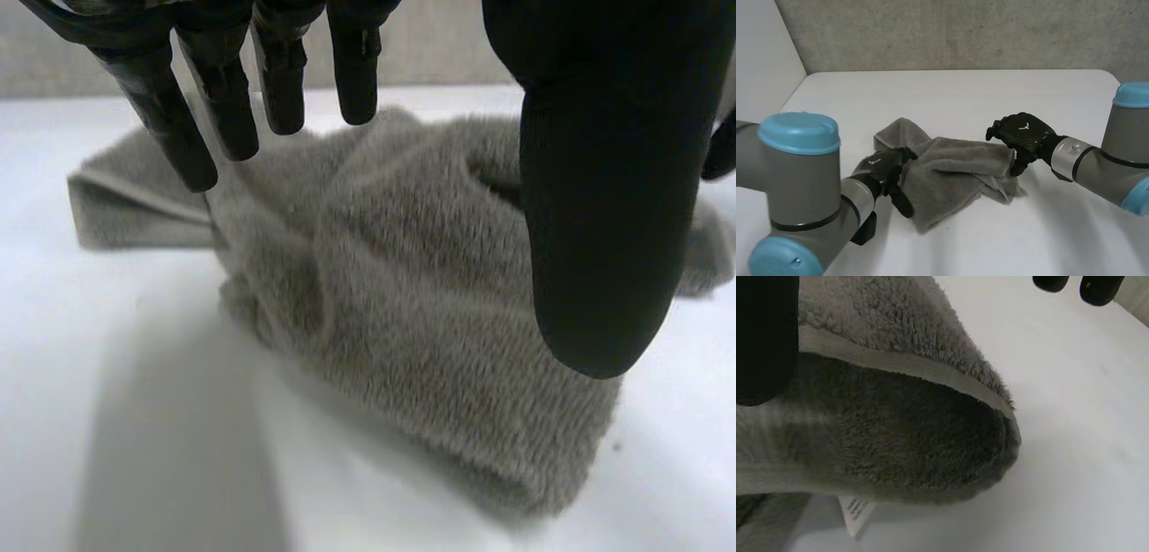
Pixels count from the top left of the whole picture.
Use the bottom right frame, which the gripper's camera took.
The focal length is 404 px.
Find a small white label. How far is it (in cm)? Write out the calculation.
Position in the image: (857, 511)
Endpoints: (840, 506), (865, 520)
Size in the image = √((865 - 840)² + (520 - 506)²) = 29 px
Physical size ≈ 1.1 cm
Distance = focal length · physical size / size in the image = 404 · 1.1 / 29 = 15.3 cm
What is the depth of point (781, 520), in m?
0.139
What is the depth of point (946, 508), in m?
0.175
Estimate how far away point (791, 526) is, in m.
0.140
